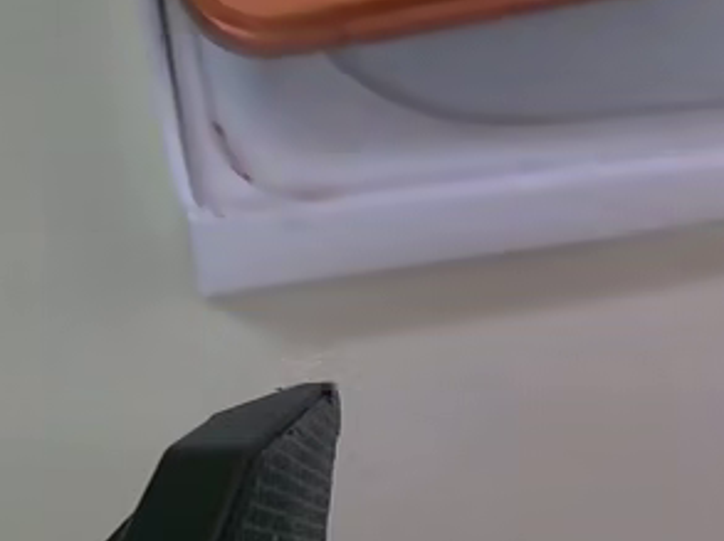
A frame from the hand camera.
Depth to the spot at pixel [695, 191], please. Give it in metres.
Depth: 0.154m.

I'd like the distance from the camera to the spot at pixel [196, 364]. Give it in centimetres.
Roughly 14.2cm from the viewpoint.

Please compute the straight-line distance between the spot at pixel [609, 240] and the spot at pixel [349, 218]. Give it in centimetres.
Around 4.4cm, point to point.

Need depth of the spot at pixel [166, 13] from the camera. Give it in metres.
The camera is 0.155m from the spot at pixel [166, 13].

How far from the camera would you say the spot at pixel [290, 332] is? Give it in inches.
About 5.7in.

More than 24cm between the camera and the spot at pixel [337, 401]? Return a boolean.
false

